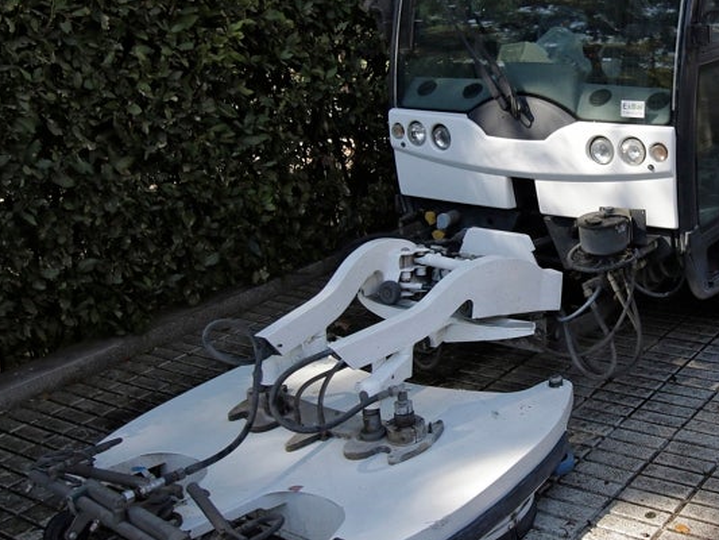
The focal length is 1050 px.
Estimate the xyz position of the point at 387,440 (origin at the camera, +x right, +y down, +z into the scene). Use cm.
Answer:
(10, 54, 342)

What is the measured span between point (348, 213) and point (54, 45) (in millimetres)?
2054

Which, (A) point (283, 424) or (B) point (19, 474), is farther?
(B) point (19, 474)

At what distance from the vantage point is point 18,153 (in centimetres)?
472

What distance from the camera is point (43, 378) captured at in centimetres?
500

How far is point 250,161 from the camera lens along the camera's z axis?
5.67 m

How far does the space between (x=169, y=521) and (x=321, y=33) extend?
3446 mm

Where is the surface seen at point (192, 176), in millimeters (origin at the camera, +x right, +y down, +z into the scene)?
(-808, -470, 5374)

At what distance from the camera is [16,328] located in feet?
16.3

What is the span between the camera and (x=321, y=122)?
6.02 m

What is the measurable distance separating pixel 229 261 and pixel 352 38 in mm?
1484

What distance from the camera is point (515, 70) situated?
4.42 metres

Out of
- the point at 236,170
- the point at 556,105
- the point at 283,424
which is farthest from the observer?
the point at 236,170

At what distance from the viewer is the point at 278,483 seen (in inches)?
132

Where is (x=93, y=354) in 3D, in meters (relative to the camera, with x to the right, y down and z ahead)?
(-1.21, 0.38, 5.19)

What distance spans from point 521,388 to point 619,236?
851 mm

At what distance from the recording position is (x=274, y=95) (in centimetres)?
574

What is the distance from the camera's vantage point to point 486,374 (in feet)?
15.5

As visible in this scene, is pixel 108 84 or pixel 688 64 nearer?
pixel 688 64

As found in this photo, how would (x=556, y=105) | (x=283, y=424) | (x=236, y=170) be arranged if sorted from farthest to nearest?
1. (x=236, y=170)
2. (x=556, y=105)
3. (x=283, y=424)

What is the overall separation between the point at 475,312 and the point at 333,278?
54 cm

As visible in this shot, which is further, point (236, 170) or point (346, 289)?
point (236, 170)

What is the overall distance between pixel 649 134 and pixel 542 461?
4.73 ft
